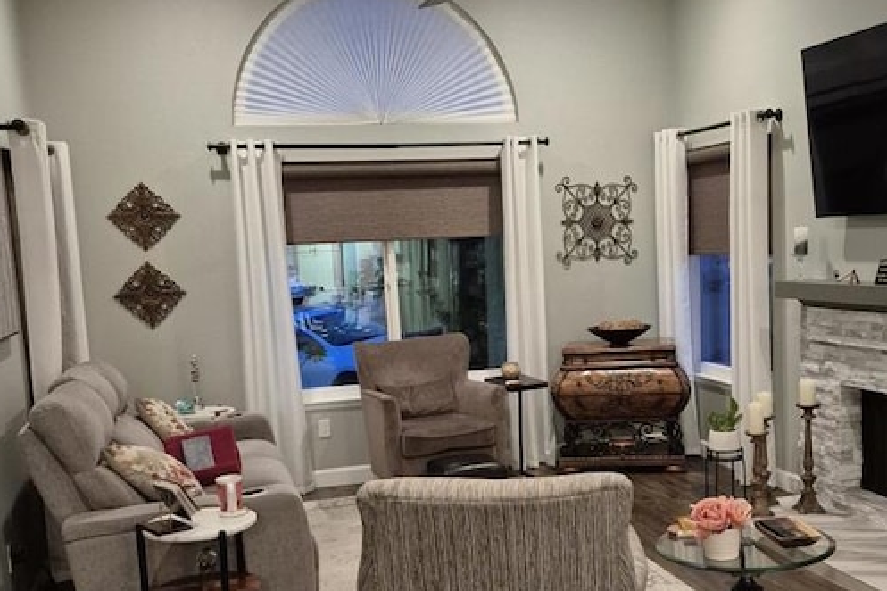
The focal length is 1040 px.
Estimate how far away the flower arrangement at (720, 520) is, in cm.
291.8
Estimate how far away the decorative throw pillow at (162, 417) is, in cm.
526.2
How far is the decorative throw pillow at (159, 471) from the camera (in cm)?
400.4
